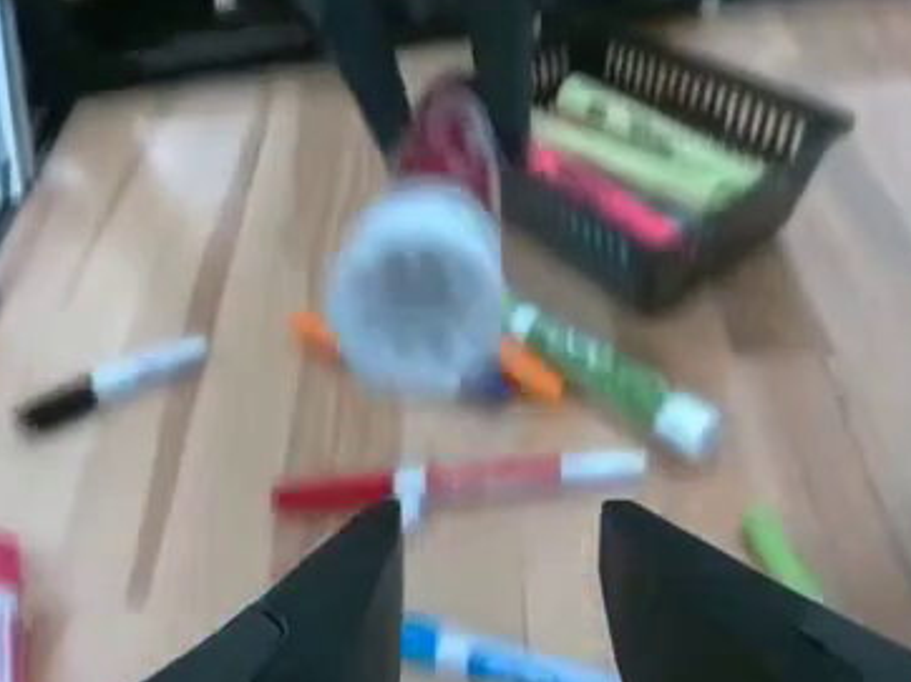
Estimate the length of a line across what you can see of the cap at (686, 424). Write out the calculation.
Real size ≈ 2.2 cm
Edge pixels: (658, 410), (716, 440)
Size in pixels = sqrt((716 - 658)^2 + (440 - 410)^2) = 65 px
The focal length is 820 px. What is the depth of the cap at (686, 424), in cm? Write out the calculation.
Distance = focal length * real size / size in pixels = 820 * 2.2 / 65 = 27.8 cm
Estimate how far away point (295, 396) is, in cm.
34.1
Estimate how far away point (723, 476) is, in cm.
28.4
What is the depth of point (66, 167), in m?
0.492
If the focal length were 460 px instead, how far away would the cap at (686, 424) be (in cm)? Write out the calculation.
Distance = focal length * real size / size in pixels = 460 * 2.2 / 65 = 15.6 cm
